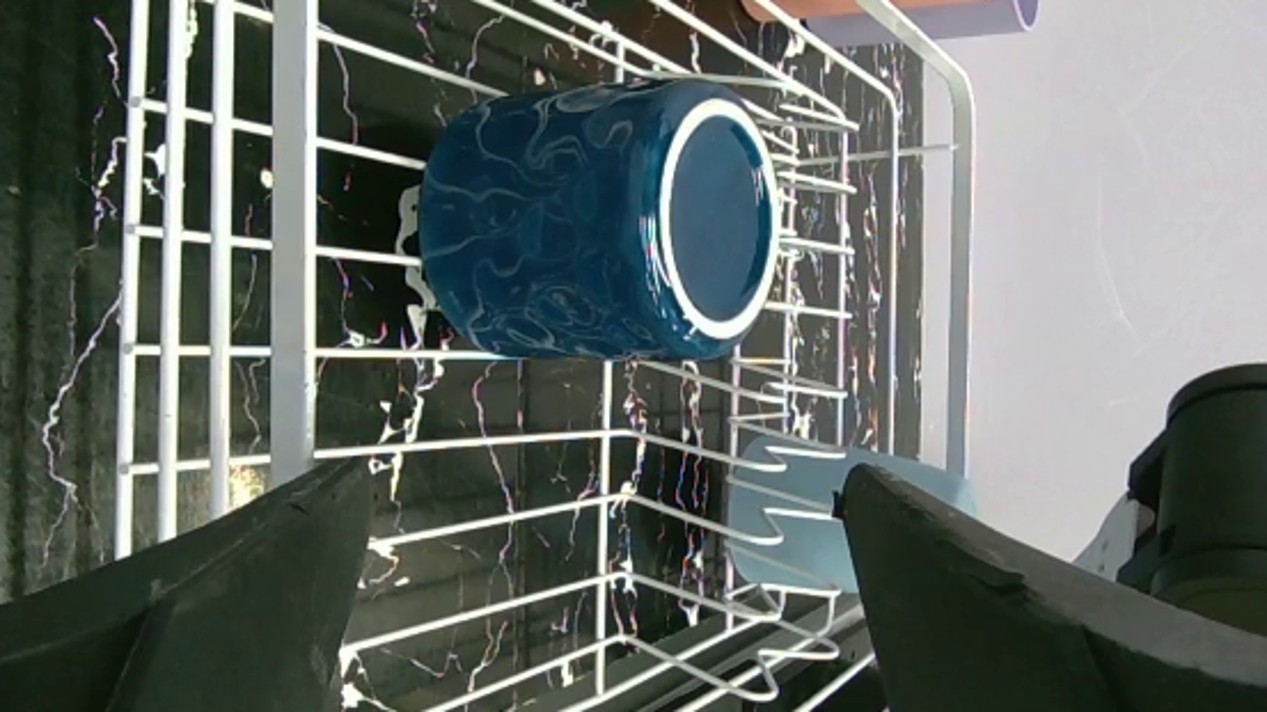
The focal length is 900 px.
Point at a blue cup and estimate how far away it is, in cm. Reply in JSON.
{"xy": [601, 218], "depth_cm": 24.5}
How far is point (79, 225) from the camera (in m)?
0.223
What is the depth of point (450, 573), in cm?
32.8
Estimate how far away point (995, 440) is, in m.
0.807
